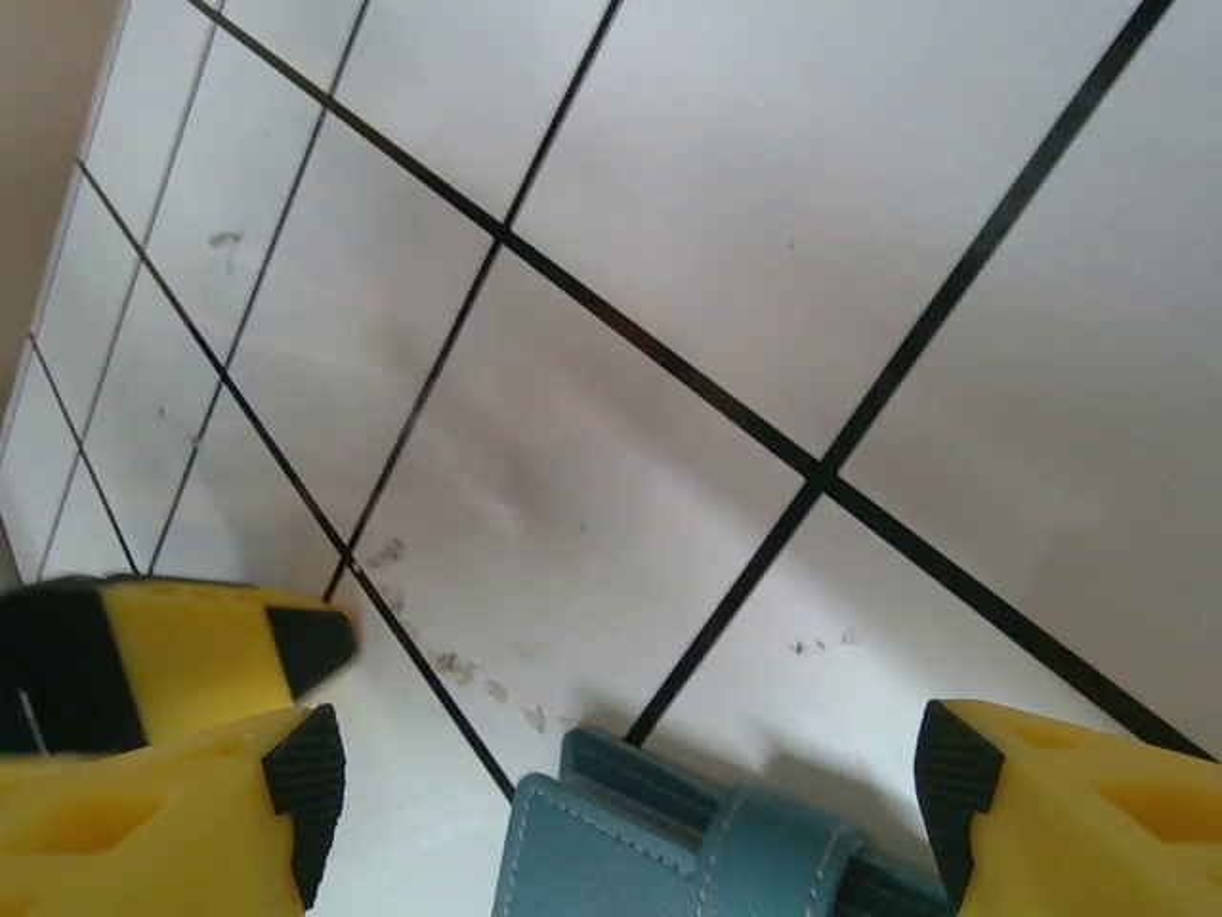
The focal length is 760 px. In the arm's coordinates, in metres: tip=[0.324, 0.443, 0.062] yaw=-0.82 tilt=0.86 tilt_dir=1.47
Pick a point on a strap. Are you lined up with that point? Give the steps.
Strap: pixel (774, 858)
Going straight down, the gripper lands at: (789, 695)
Offset right in the image ≈ 0.002 m
Offset up in the image ≈ -0.023 m
Image right, in the arm's axes = (cos(yaw), sin(yaw)) = (cos(-0.82), sin(-0.82)) = (0.682, -0.731)
Image up, in the arm's axes = (-sin(yaw), cos(yaw)) = (0.731, 0.682)
Move = offset right * image right + offset up * image up = 0.002 * (0.682, -0.731) + (-0.023) * (0.731, 0.682) = (-0.015, -0.017) m
Target = tip + move = (0.324, 0.443) + (-0.015, -0.017) = (0.309, 0.426) m
Length of the move = sqrt((-0.015)^2 + (-0.017)^2) = 0.023 m
Lined up (within 0.02 m)? 0.023 >= 0.02, so no
